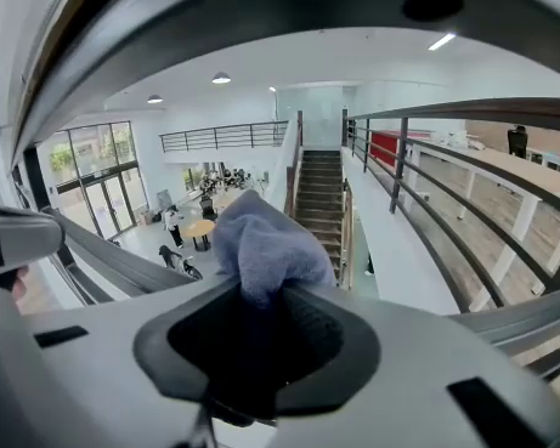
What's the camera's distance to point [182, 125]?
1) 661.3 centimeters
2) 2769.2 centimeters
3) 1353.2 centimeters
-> 1
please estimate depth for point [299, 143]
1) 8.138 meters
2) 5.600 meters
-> 2
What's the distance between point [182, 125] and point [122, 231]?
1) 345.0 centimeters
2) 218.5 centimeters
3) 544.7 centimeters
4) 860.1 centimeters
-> 3
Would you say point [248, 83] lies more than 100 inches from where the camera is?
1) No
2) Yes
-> 2
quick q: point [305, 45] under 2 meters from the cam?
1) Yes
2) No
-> 2
